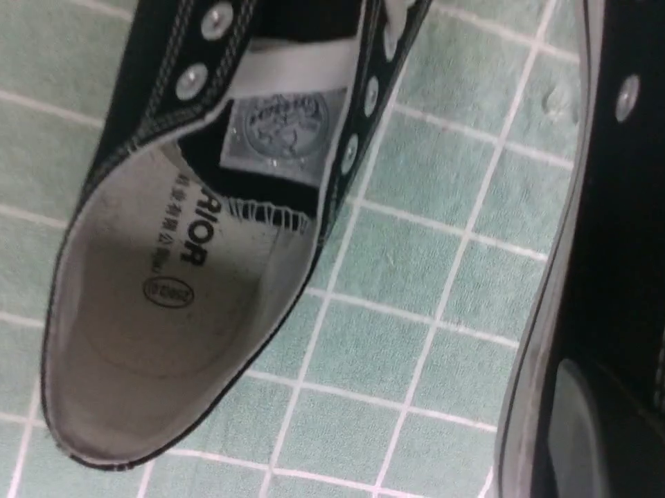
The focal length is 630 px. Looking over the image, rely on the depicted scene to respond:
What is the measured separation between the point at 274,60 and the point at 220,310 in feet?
0.34

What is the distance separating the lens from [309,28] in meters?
0.15

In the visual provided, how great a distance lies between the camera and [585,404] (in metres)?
0.09

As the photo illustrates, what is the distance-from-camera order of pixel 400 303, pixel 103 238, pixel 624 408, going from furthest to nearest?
pixel 400 303 > pixel 103 238 > pixel 624 408

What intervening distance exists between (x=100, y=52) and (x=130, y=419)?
127mm

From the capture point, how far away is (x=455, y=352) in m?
0.26

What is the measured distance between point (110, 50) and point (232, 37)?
0.09 metres

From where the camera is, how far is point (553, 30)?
241mm

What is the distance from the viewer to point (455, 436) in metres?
0.27

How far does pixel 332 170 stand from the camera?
0.16 meters

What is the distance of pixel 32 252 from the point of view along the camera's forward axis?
0.23 m

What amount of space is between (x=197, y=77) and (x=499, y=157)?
0.451ft

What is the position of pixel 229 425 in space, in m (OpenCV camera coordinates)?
(-0.042, 0.072, 0.256)

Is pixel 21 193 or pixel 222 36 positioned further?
pixel 21 193

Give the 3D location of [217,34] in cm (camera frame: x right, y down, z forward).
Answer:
(-2.7, -5.1, 15.2)

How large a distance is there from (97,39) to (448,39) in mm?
126

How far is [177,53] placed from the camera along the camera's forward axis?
0.507 feet

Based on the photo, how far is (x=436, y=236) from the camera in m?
0.25

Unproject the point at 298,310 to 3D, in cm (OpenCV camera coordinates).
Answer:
(-1.4, 2.5, 25.0)

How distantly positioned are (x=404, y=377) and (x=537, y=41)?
0.472ft

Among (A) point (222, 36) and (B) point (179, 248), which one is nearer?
(A) point (222, 36)

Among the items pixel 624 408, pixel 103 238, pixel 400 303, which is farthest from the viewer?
pixel 400 303

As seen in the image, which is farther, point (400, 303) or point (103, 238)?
point (400, 303)
